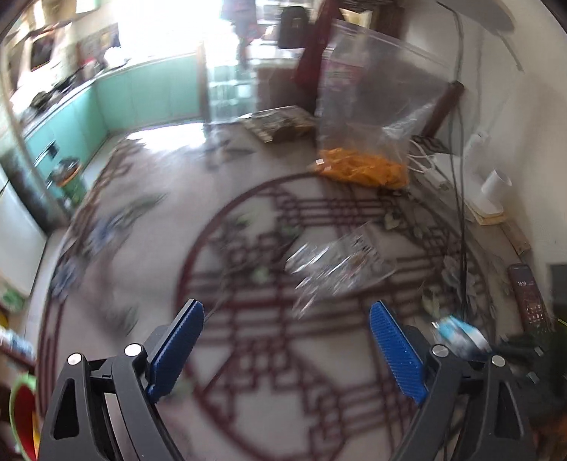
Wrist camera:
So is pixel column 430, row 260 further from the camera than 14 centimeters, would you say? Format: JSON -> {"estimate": true}
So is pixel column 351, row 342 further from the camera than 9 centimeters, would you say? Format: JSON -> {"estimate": true}
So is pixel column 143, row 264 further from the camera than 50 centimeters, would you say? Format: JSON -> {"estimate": false}
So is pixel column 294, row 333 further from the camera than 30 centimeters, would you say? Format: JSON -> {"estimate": false}
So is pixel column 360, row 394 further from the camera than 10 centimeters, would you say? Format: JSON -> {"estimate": true}
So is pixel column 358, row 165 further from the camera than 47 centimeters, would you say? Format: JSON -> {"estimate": false}
